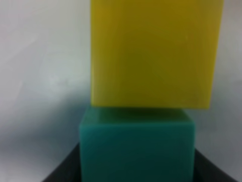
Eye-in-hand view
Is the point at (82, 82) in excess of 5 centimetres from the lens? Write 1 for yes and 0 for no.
1
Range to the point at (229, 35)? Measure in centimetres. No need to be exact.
11 centimetres
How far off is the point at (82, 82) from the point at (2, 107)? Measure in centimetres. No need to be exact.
4 centimetres
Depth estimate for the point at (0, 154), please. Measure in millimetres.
126 millimetres
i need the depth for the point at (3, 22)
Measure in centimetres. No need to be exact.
11 centimetres
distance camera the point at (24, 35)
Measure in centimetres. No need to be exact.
11 centimetres
